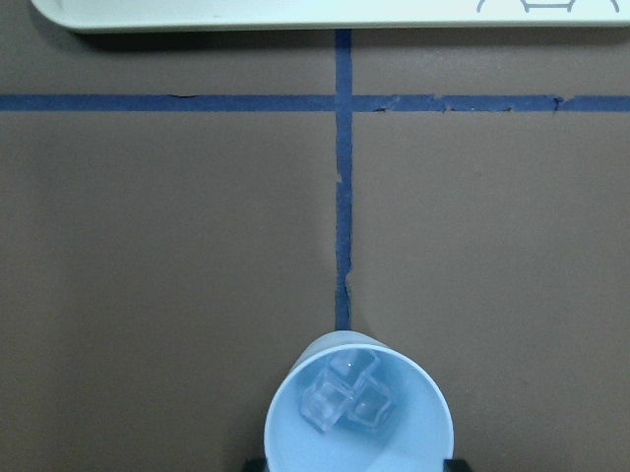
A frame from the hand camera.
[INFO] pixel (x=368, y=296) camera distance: 10.5 in
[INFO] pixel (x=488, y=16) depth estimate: 10.5 in
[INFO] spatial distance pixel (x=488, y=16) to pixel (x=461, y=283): 6.2 in
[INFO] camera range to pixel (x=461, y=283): 10.5 in
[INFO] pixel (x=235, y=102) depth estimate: 10.6 in
